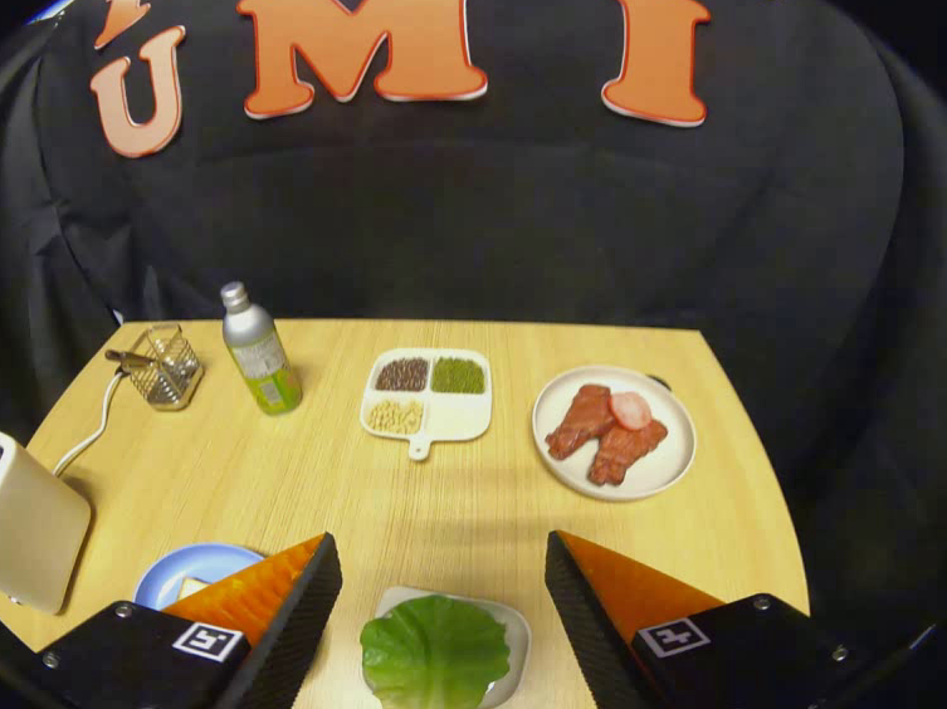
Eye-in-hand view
dist the blue plate at 190,570 to the small white tray at 516,641? About 32.2 cm
dist the white plate at 674,458 to the white divided dish at 469,417? About 24.9 cm
8.6 cm of clearance, enough for the white divided dish at 469,417? Yes or no? No
Which is more close to camera, the white plate at 674,458 or the blue plate at 190,570? The blue plate
